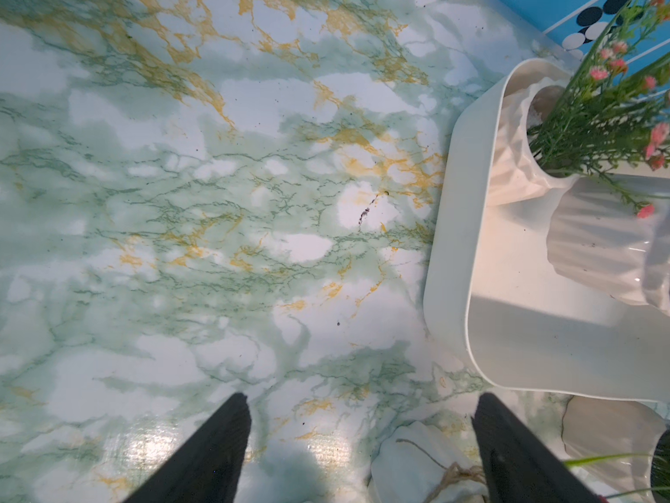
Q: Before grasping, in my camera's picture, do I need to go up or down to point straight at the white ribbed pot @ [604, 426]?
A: down
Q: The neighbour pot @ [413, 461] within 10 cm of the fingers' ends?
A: no
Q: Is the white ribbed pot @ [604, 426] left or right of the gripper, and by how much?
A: right by 27.1 cm
